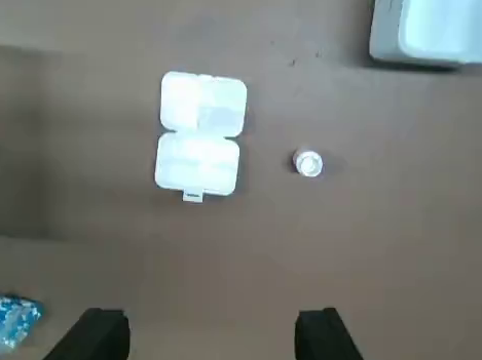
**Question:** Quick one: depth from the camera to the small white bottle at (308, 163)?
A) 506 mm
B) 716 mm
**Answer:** A) 506 mm

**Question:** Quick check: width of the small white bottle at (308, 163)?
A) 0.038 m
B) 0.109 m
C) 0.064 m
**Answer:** A) 0.038 m

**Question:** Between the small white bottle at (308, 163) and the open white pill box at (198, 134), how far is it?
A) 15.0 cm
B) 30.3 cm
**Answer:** A) 15.0 cm

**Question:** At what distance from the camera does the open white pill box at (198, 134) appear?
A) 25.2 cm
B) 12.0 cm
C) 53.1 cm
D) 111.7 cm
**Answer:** C) 53.1 cm

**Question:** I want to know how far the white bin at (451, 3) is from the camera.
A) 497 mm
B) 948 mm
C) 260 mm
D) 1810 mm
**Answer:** A) 497 mm

